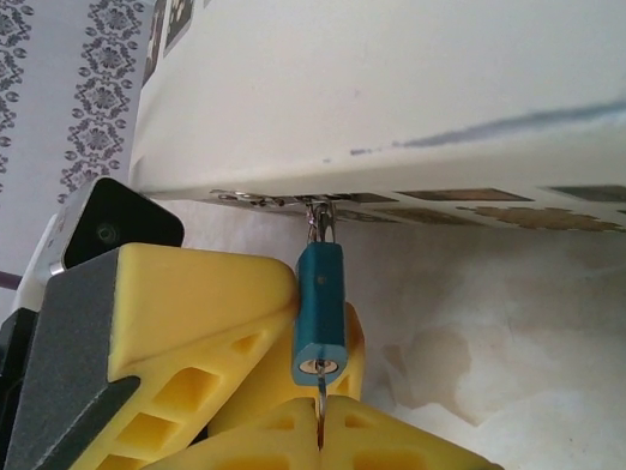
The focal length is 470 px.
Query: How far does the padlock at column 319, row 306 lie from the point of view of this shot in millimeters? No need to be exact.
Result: 96 mm
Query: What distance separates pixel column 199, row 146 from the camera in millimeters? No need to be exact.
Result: 115 mm
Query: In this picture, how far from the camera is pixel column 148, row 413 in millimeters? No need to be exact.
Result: 90 mm
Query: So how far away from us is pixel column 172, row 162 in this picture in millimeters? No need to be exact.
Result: 134 mm
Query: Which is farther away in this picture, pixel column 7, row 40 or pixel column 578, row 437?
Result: pixel column 7, row 40
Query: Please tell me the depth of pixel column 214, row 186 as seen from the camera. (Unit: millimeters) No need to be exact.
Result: 106 mm
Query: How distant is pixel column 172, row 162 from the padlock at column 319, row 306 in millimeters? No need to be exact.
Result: 66 mm
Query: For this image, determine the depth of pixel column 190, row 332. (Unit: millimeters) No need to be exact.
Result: 89 mm
